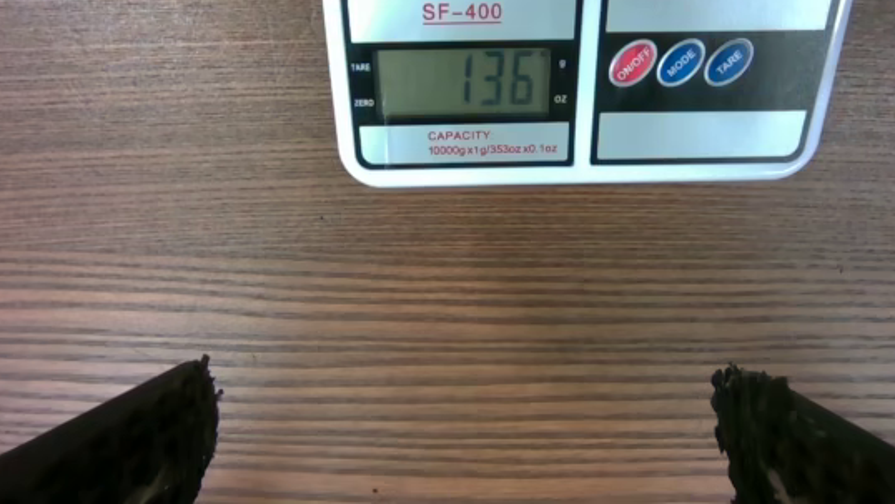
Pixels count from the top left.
The alignment correction needed for the scale located at column 571, row 47 in the gripper's own frame is 3cm right and 4cm up.
In the gripper's forward direction, the gap from the tips to the display located at column 438, row 82 measures 9cm.
Along its own axes, the gripper should go toward the display located at column 438, row 82 by 1cm left and 3cm up.
The gripper's remaining advance to be level with the scale located at column 571, row 47 is 9cm.
